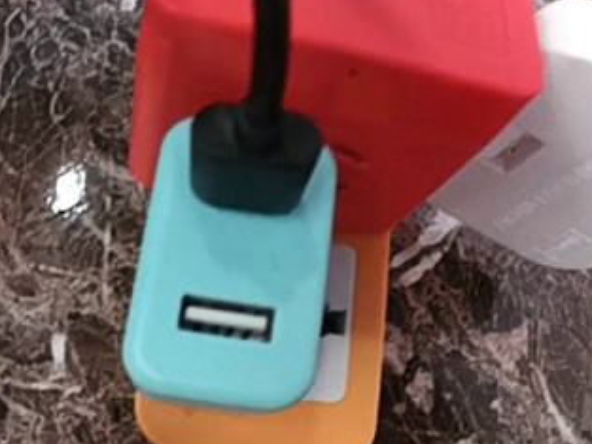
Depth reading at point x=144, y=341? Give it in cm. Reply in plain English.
Point x=144, y=341 sits about 8.1 centimeters away.
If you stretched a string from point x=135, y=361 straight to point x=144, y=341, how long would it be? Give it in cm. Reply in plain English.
~0.3 centimeters
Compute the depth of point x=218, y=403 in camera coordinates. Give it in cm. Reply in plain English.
8.3 centimeters.
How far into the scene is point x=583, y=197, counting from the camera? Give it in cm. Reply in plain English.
Maybe 13.2 centimeters.
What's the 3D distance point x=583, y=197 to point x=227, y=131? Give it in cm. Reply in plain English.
~8.9 centimeters
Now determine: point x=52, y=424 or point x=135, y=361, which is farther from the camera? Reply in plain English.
Looks like point x=52, y=424.
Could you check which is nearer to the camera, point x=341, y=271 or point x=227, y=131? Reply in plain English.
Point x=227, y=131 is the nearer one.
